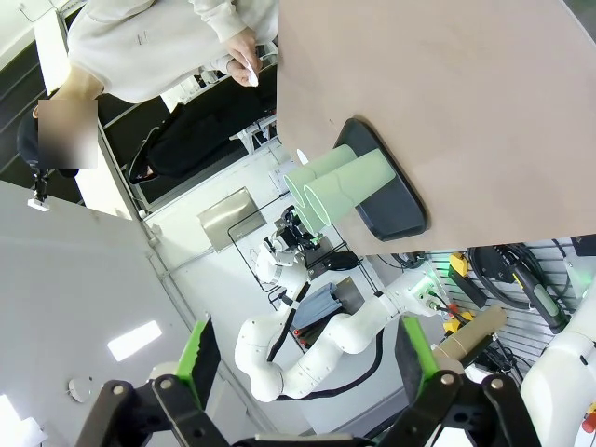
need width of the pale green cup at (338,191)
7.2 cm.
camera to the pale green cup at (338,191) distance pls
56.8 cm.
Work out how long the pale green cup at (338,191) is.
16.4 cm.
